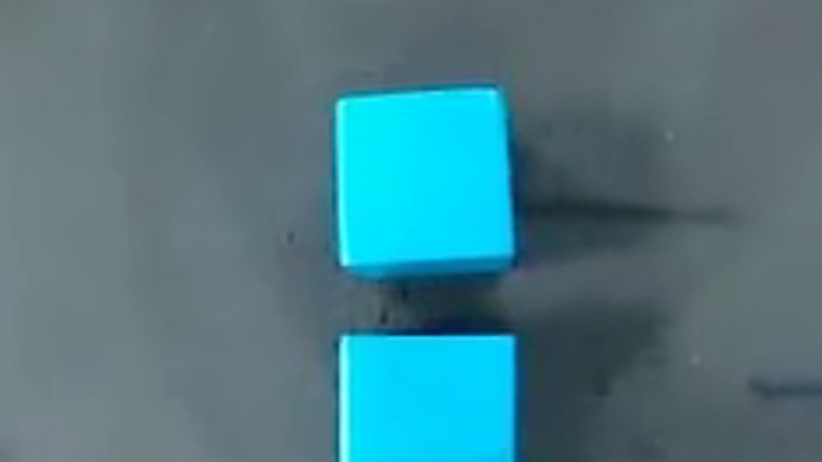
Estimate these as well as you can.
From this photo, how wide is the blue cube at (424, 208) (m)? ~0.029 meters
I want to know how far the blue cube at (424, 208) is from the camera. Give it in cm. ~12.5 centimeters
